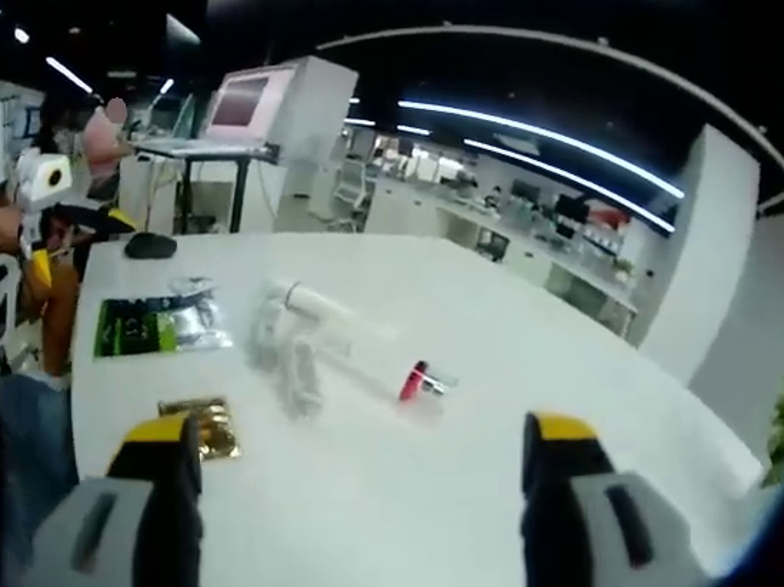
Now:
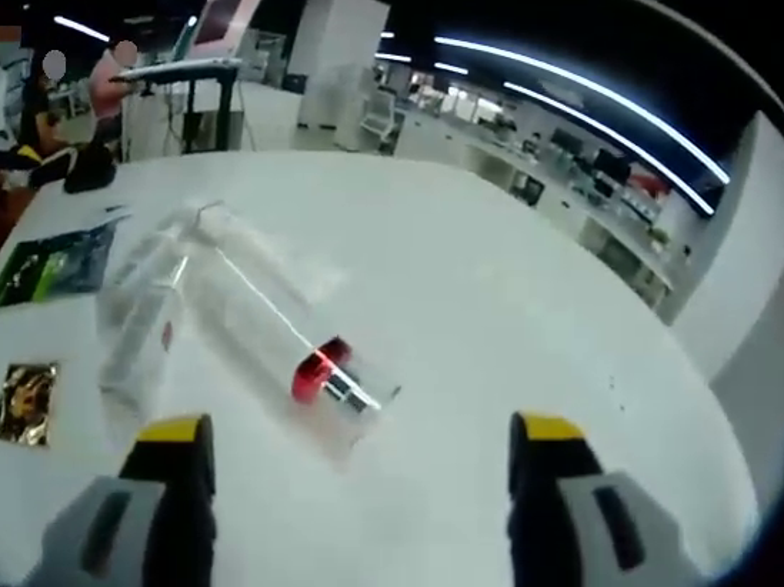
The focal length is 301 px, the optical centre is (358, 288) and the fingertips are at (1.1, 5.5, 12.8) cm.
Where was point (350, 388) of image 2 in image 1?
[433, 385]
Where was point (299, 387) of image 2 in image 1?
[406, 392]
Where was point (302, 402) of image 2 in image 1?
[407, 399]
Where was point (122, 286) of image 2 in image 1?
[267, 341]
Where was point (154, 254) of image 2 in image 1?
[281, 319]
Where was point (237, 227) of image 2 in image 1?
[321, 300]
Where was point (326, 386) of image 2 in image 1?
[421, 386]
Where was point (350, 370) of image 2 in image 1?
[431, 375]
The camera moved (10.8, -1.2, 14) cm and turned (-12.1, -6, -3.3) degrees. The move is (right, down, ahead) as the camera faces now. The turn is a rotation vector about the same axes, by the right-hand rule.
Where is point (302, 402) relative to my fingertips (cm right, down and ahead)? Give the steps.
Match in image 1: (407, 399)
Lens distortion: small
Without the rotation = (407, 399) rotated by (12.1, 6, 3.3) degrees = (432, 336)
Disparity in x = 432 - 302 = 130 px
Pixels from centre = 432 - 358 = 74 px
Depth = (focal length * move right - pixels from centre * move ahead) / disparity = (301 * 10.8 - 74 * 14) / 130 = (3250.8 - 1036) / 130 = 2214.8 / 130 = 17.0 cm
Right of the camera ~ -3.4 cm
Down from the camera ~ 6.8 cm
Offset = (right, down, depth) - fingertips = (-3.4, 6.8, 17.0) - (1.1, 5.5, 12.8) = (-4.5, 1.3, 4.2) cm
Between the fingers? no
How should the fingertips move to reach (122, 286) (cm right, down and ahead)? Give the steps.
Match in image 1: (267, 341)
Lens distortion: too large to triangulate
Depth ~ 16.1 cm
Right of the camera ~ -16.4 cm
Down from the camera ~ -0.2 cm
Offset = (right, down, depth) - fingertips = (-16.4, -0.2, 16.1) - (1.1, 5.5, 12.8) = (-17.5, -5.7, 3.3) cm
Between the fingers? no
